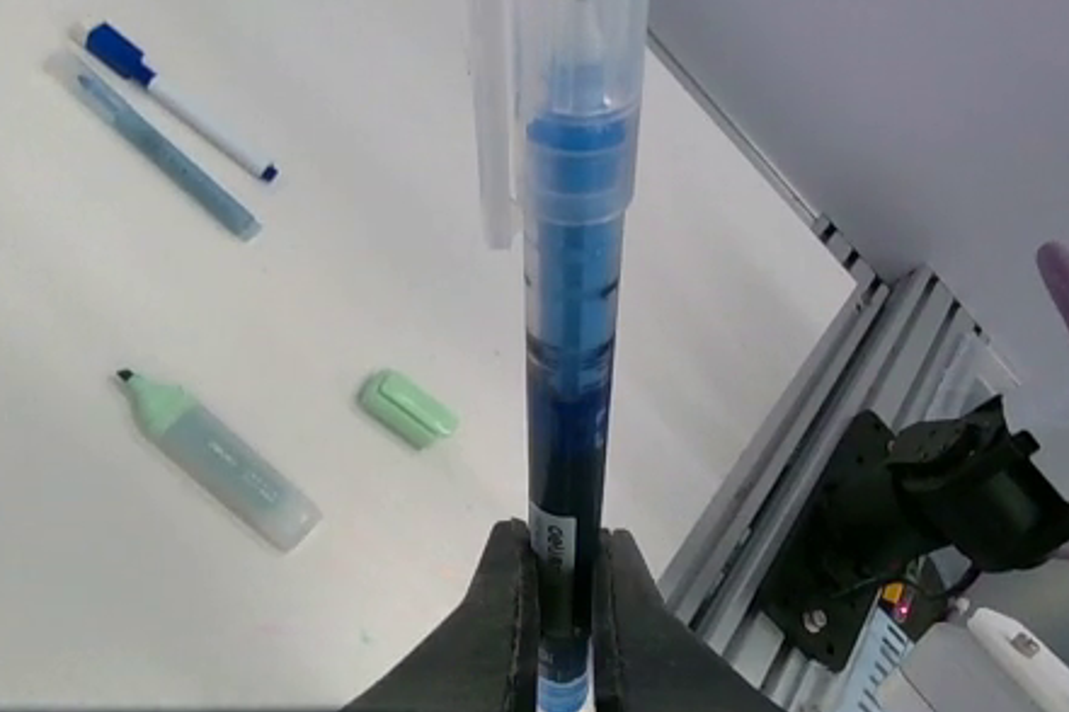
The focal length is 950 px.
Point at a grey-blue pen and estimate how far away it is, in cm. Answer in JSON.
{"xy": [66, 66], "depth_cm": 44.1}
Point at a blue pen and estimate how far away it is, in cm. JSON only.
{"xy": [556, 134], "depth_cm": 8.1}
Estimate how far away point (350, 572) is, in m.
0.421
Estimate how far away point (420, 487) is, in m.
0.458
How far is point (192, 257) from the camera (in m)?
0.439
